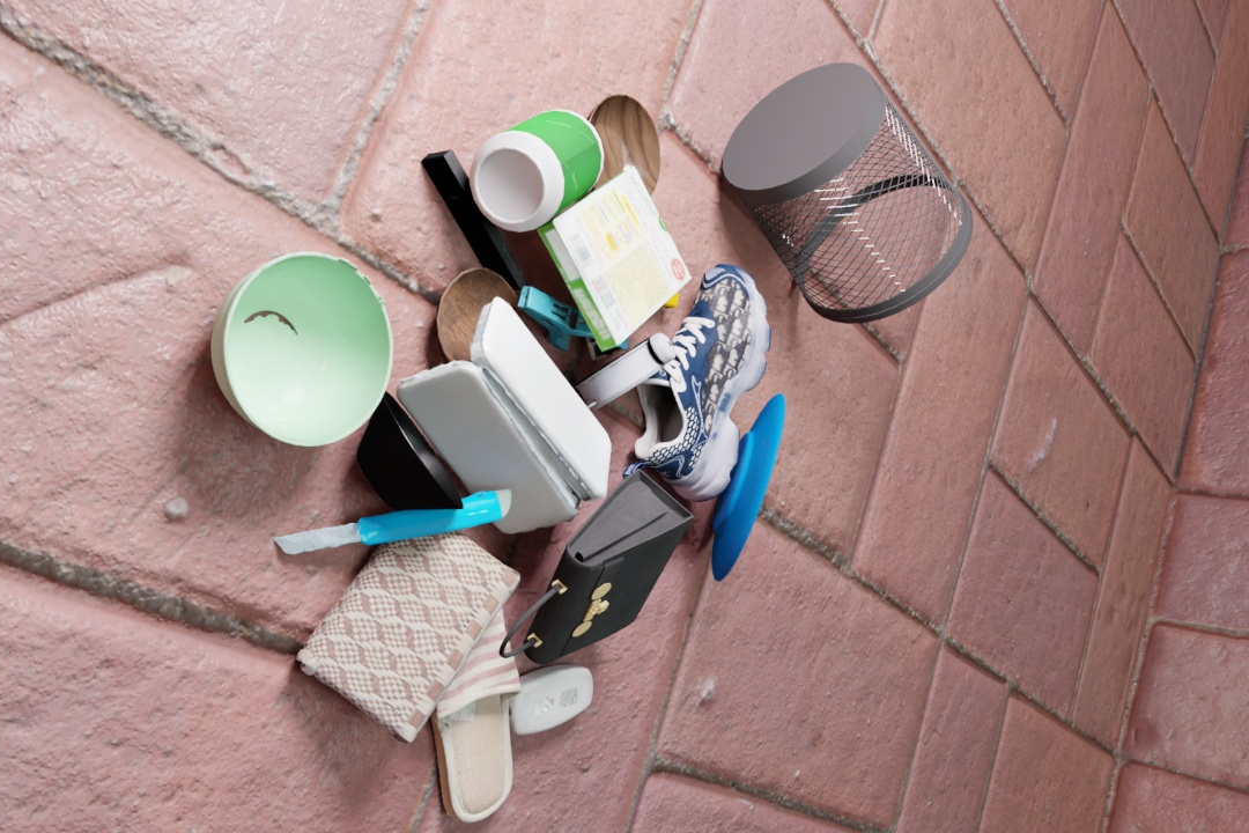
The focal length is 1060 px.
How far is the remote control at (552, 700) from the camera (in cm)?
110.2
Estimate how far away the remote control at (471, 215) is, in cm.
98.6
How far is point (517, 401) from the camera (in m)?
0.938
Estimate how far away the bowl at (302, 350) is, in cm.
83.8
